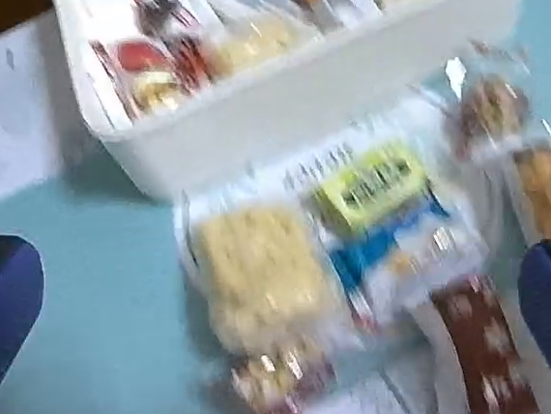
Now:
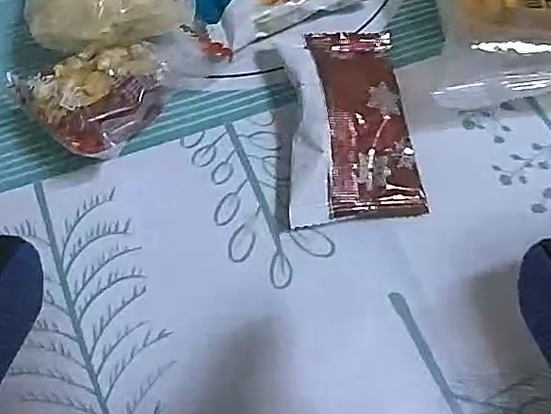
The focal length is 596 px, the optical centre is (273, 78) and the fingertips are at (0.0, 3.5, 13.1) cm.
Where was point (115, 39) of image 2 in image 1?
[287, 334]
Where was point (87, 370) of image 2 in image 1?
out of view
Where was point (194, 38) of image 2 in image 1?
[346, 316]
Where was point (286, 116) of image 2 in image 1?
[425, 359]
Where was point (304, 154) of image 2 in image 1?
[445, 394]
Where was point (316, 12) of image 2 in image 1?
[433, 270]
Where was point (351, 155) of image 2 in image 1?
[479, 384]
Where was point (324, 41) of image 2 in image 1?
[444, 296]
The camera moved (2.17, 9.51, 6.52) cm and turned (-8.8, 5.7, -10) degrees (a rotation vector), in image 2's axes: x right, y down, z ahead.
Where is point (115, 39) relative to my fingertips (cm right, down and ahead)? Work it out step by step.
Same point in image 1: (287, 334)
Lens distortion: too large to triangulate
Depth by eye ≈ 22.0 cm
Right of the camera ≈ -6.0 cm
Down from the camera ≈ -1.5 cm
From the fingertips = (right, down, depth) - fingertips = (-6.0, -1.5, 22.0) - (0.0, 3.5, 13.1) = (-6.0, -5.0, 8.9) cm
Between the fingers? no
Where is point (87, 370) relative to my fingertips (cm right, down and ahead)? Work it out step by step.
Same point in image 1: out of view, so can't triangulate
Depth by eye ≈ 17.7 cm
Right of the camera ≈ -6.3 cm
Down from the camera ≈ 9.9 cm
From the fingertips = (right, down, depth) - fingertips = (-6.3, 9.9, 17.7) - (0.0, 3.5, 13.1) = (-6.3, 6.4, 4.6) cm
Between the fingers? no
